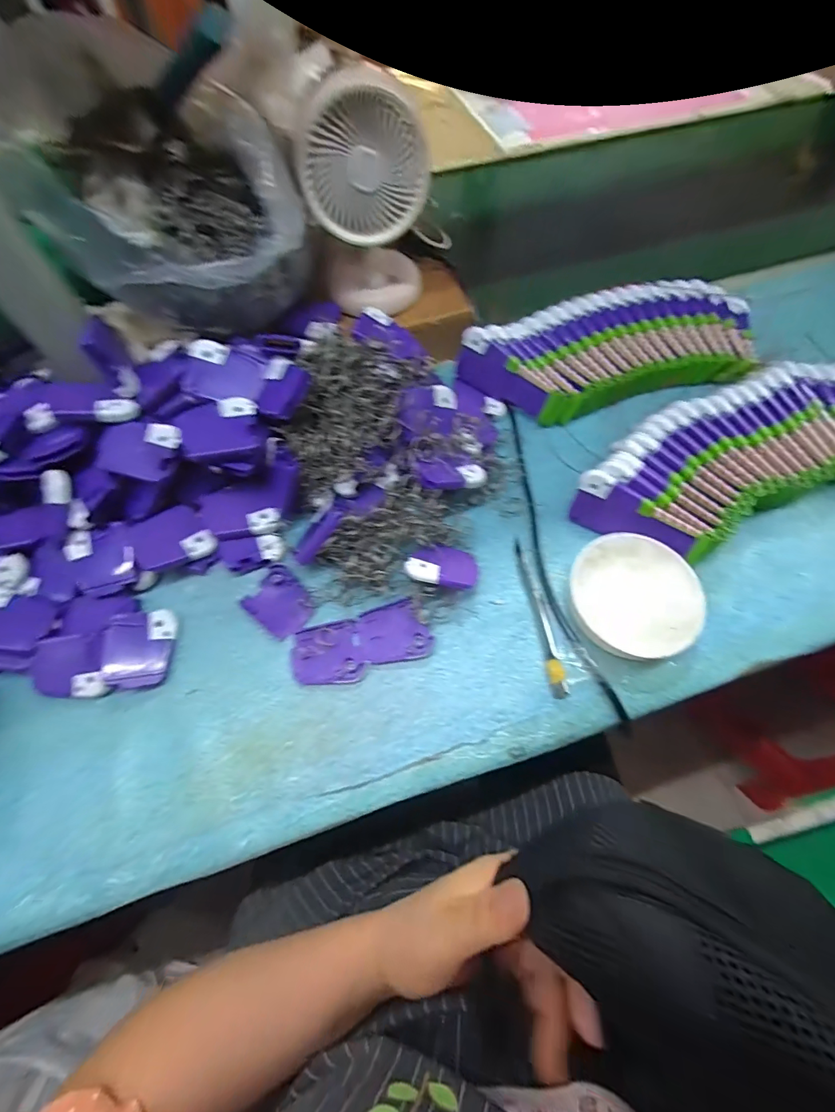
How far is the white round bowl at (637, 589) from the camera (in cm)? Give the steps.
Edges: (569, 597), (706, 598)
Actual size ~ 11.7 cm
Apparent size = sqrt((706 - 569)**2 + (598 - 597)**2) = 137 px
Focal length ~ 440 px
Depth = focal length * actual size / apparent size = 440 * 11.7 / 137 = 37.6 cm
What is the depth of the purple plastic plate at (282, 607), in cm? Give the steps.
Edges: (261, 581), (306, 624)
Actual size ~ 5.6 cm
Apparent size = sqrt((306 - 261)**2 + (624 - 581)**2) = 62 px
Depth = focal length * actual size / apparent size = 440 * 5.6 / 62 = 39.7 cm
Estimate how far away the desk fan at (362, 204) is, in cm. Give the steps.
Edges: (357, 62), (357, 316)
Actual size ~ 23.2 cm
Apparent size = 316 - 62 = 254 px
Depth = focal length * actual size / apparent size = 440 * 23.2 / 254 = 40.2 cm
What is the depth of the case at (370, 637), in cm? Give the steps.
Edges: (290, 667), (428, 627)
Actual size ~ 12.2 cm
Apparent size = sqrt((428 - 290)**2 + (667 - 627)**2) = 144 px
Depth = focal length * actual size / apparent size = 440 * 12.2 / 144 = 37.3 cm
